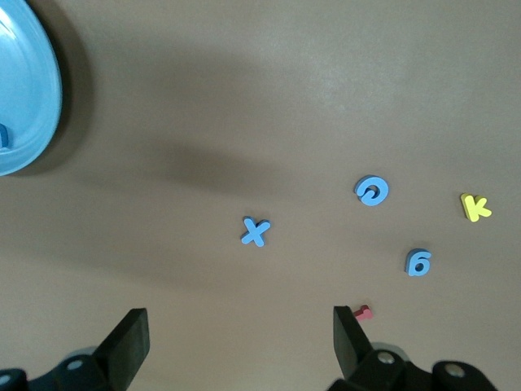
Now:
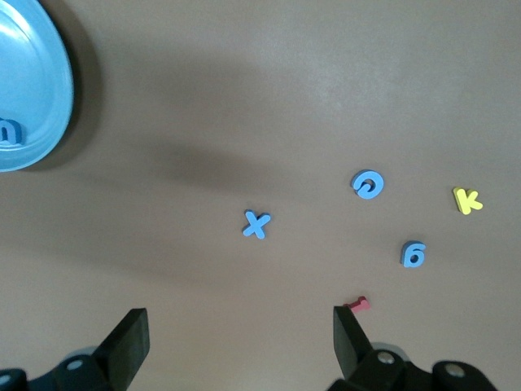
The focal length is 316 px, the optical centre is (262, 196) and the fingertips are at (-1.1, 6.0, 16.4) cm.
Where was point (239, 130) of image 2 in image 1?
[238, 134]
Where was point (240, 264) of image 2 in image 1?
[239, 272]
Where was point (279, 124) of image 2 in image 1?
[280, 127]
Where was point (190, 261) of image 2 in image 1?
[187, 267]
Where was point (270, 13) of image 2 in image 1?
[270, 10]
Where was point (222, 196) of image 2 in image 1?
[220, 202]
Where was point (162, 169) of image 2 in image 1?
[158, 173]
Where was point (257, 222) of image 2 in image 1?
[256, 229]
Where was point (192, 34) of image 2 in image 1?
[188, 32]
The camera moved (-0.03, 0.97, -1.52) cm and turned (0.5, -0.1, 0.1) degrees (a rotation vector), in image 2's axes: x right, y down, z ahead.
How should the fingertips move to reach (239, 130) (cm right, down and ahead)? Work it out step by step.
Same point in image 1: (238, 134)
Lens distortion: small
Without the rotation = (238, 134) rotated by (-0.5, 0.1, -0.1) degrees = (238, 137)
Disparity in y = 137 - 130 = 7 px, too small to triangulate
Depth by eye ~ 33.2 cm
Right of the camera = (x - centre x) * depth / focal length = (239 - 262) * 33.2 / 316 = -2.4 cm
Down from the camera = (y - centre y) * depth / focal length = (130 - 196) * 33.2 / 316 = -6.9 cm
From the fingertips = (right, down, depth) - fingertips = (-2.4, -6.9, 33.2) - (-1.1, 6.0, 16.4) = (-1.3, -12.9, 16.8) cm
If I closed now, would that point be between the fingertips? no
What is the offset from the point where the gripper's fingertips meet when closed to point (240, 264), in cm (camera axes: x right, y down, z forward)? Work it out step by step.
Same point in image 1: (239, 272)
Lens distortion: small
Without the rotation = (239, 272) rotated by (-0.5, 0.1, -0.1) degrees = (240, 275)
Disparity in y = 275 - 264 = 11 px
Pixels from centre = 275 - 196 = 79 px
Depth = (focal length * move down - pixels from centre * move ahead) / disparity = (316 * 0.97 - 79 * (-1.52)) / 11 = (306.52 - (-120.08)) / 11 = 426.6 / 11 = 38.8 cm
Right of the camera = (x - centre x) * depth / focal length = (240 - 262) * 38.8 / 316 = -2.7 cm
Down from the camera = (y - centre y) * depth / focal length = (264 - 196) * 38.8 / 316 = 8.3 cm
From the fingertips = (right, down, depth) - fingertips = (-2.7, 8.3, 38.8) - (-1.1, 6.0, 16.4) = (-1.6, 2.3, 22.4) cm
If I closed now, would that point be between the fingertips? no
